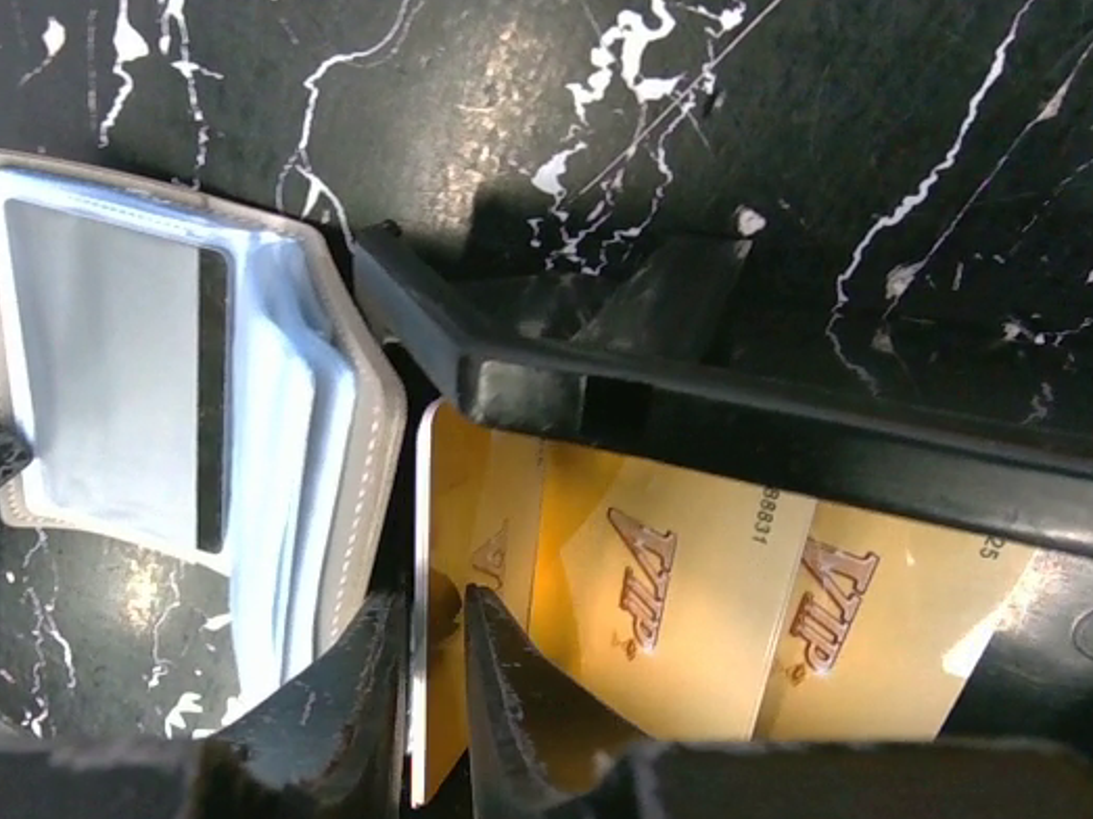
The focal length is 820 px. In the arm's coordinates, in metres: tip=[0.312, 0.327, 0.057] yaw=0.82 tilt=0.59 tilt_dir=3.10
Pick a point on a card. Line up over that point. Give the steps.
Card: at (895, 604)
Going straight down, the gripper lands at: (437, 606)
Offset right in the image ≈ 0.077 m
Offset up in the image ≈ -0.002 m
Image right, in the arm's axes = (cos(yaw), sin(yaw)) = (cos(0.82), sin(0.82)) = (0.682, 0.731)
Image up, in the arm's axes = (-sin(yaw), cos(yaw)) = (-0.731, 0.682)
Move = offset right × image right + offset up × image up = 0.077 × (0.682, 0.731) + (-0.002) × (-0.731, 0.682) = (0.054, 0.055) m
New position = tip + move = (0.312, 0.327) + (0.054, 0.055) = (0.366, 0.382) m
Length of the move = √(0.054² + 0.055²) = 0.077 m
Lined up before the move (within 0.02 m)? 0.077 ≥ 0.02, so no
